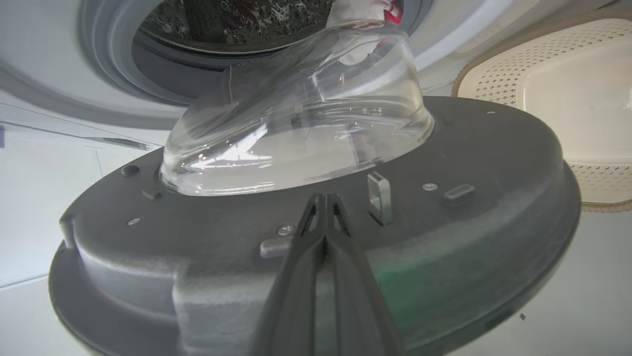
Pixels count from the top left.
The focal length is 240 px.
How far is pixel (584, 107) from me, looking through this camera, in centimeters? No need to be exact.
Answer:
About 33 cm
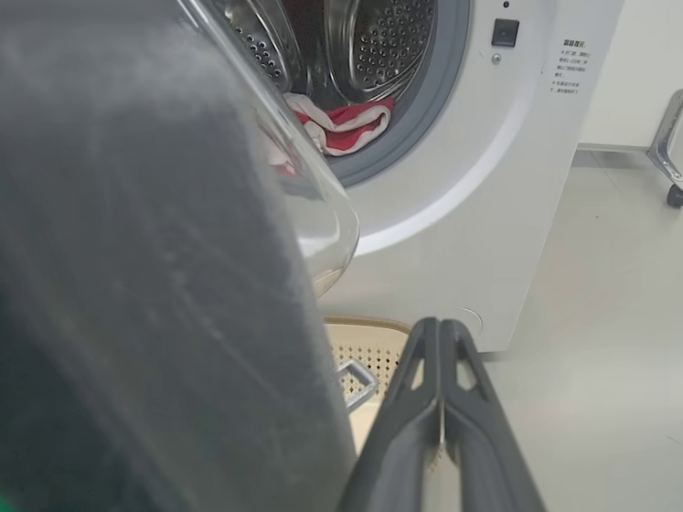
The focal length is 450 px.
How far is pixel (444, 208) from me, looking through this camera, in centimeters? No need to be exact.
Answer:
About 46 cm
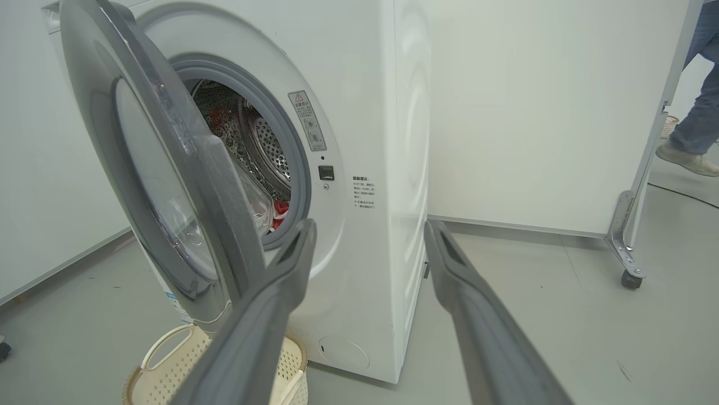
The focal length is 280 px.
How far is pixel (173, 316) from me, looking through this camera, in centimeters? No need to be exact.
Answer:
About 77 cm
